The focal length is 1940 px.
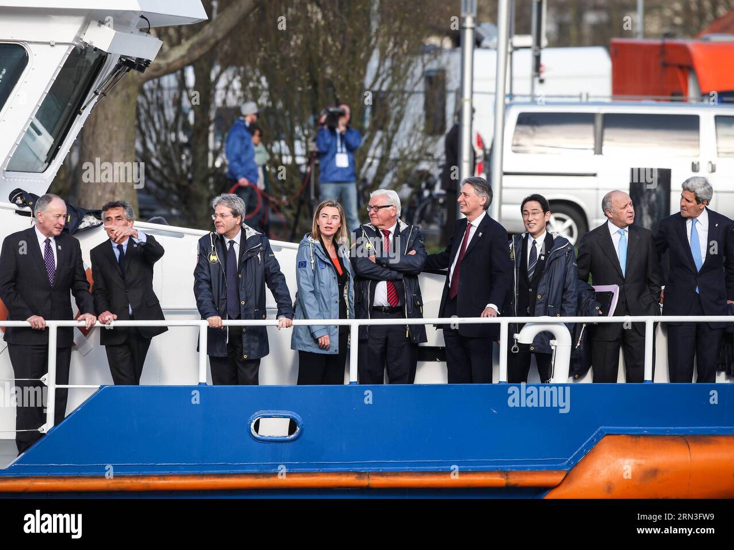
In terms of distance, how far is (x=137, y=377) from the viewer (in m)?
11.4

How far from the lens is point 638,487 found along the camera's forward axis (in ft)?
35.8

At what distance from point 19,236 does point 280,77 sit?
17111 millimetres

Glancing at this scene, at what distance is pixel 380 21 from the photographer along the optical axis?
27.4 meters

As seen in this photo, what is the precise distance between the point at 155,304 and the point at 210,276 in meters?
0.41

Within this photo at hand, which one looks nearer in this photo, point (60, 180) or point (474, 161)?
point (474, 161)

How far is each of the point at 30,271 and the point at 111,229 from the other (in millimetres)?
561

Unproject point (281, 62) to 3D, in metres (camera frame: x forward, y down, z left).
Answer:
(27.86, -3.06, 1.23)

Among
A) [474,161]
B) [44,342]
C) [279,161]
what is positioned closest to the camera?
[44,342]

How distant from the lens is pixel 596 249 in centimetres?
1192

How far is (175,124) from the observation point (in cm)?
3005

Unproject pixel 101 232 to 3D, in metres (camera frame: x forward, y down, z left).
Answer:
(12.02, -0.27, 1.65)

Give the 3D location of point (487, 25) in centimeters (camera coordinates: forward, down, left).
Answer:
(3943, -509, -245)

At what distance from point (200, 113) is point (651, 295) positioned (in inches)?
736

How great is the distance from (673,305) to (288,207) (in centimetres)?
1762

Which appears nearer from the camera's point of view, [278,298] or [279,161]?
[278,298]

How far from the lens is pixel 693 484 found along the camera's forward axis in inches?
433

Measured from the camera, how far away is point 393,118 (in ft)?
94.4

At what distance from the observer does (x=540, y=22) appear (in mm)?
27529

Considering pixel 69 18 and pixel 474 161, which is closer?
pixel 69 18

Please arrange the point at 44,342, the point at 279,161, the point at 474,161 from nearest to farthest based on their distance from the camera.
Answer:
the point at 44,342 → the point at 474,161 → the point at 279,161

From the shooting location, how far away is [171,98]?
3014 cm
